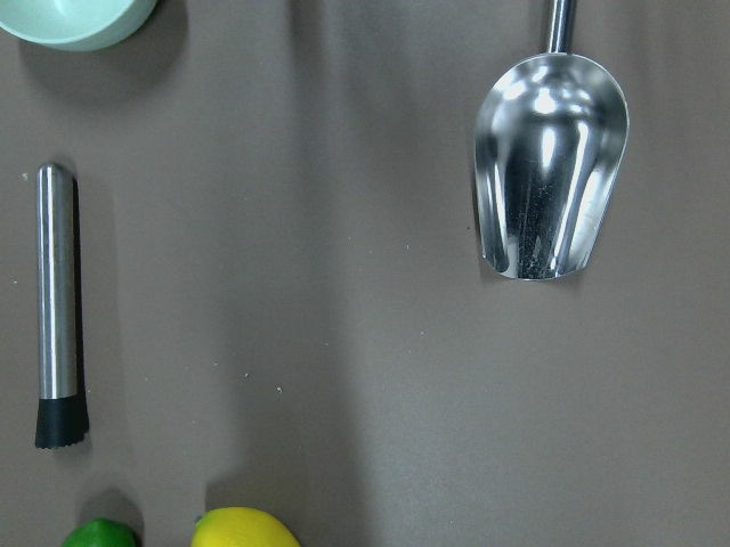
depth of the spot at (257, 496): 390 millimeters
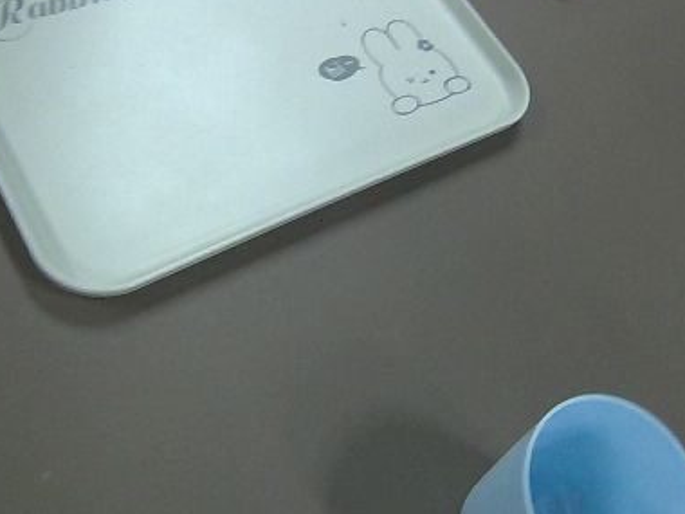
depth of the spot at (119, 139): 420 millimeters
